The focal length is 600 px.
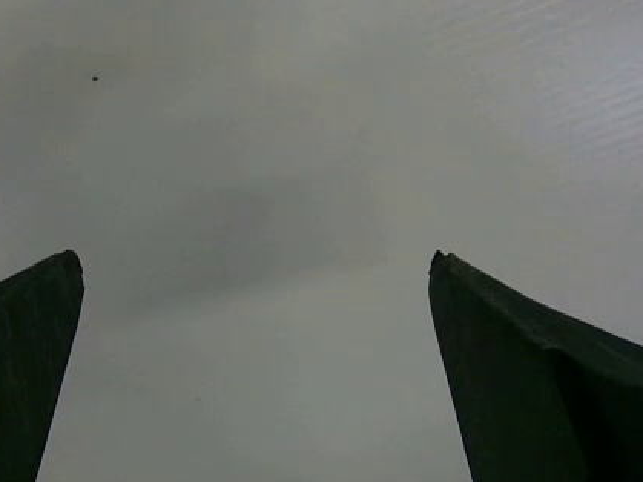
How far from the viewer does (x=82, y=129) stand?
247mm

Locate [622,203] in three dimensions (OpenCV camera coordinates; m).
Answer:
(0.124, -0.016, 0.255)

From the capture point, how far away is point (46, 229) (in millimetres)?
273

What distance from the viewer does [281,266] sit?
27.8cm

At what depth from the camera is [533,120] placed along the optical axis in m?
0.238

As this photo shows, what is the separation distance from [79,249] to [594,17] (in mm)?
238

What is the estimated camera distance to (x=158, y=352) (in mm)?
307

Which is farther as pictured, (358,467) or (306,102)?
(358,467)

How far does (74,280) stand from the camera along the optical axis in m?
0.143

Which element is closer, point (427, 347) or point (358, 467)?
point (427, 347)

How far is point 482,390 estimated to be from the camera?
0.116 m

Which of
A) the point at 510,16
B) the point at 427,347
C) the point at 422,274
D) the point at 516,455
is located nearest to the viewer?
the point at 516,455

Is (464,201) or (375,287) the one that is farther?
(375,287)

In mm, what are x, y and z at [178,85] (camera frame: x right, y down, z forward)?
(-58, -63, 236)

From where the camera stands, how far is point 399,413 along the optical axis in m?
0.319

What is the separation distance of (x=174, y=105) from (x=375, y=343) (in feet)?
0.482

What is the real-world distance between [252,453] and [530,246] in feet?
0.610

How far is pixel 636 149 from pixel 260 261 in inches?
6.41

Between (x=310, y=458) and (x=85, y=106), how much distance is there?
0.219 meters

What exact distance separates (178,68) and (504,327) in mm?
176

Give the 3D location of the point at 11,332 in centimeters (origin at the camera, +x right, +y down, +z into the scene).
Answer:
(-5.7, 1.7, 10.9)

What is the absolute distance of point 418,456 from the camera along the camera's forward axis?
1.098 ft

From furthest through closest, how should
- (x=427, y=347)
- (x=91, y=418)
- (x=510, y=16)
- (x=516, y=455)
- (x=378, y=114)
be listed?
(x=91, y=418)
(x=427, y=347)
(x=378, y=114)
(x=510, y=16)
(x=516, y=455)
